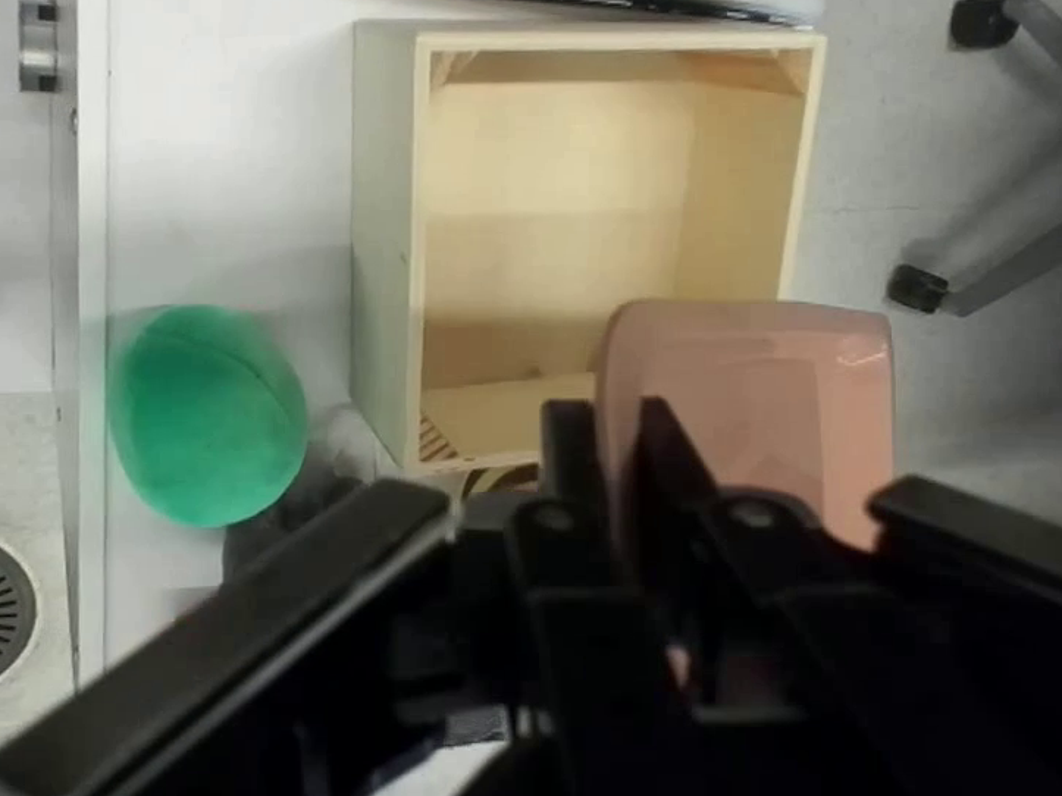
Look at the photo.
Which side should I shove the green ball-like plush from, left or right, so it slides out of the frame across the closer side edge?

right

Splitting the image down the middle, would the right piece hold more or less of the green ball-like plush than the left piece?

less

